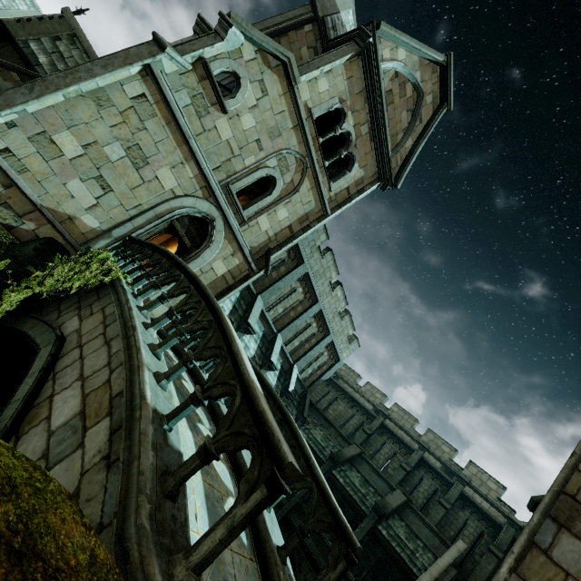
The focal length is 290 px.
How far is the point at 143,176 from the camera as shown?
8.93m

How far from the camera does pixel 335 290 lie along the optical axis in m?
19.6

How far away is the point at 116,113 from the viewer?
8.04 m

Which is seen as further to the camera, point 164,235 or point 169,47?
point 164,235

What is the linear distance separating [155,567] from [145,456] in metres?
0.85

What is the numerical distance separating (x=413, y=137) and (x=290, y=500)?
834 inches

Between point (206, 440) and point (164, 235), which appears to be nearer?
point (206, 440)

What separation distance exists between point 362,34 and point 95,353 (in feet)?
46.7

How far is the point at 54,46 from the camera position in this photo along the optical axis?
1462cm

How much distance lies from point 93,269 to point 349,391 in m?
23.9

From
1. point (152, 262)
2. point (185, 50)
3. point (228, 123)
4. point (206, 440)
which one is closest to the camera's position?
point (206, 440)

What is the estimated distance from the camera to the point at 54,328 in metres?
5.21

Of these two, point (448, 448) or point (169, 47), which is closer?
point (169, 47)

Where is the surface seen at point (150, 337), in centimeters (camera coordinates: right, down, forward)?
(-226, 75, 468)

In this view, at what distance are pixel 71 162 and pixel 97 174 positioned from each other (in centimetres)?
62

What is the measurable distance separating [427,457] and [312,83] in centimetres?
2343

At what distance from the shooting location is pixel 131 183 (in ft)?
28.9

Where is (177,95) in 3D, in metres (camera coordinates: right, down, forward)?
(-3.45, -5.94, 8.87)

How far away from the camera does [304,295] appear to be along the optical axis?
60.3 ft

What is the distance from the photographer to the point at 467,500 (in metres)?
18.1

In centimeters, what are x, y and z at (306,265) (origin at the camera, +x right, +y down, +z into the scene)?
(94, -148, 1725)

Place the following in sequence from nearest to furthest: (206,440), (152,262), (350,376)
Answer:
1. (206,440)
2. (152,262)
3. (350,376)

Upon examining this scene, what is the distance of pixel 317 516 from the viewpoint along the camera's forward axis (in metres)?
4.72
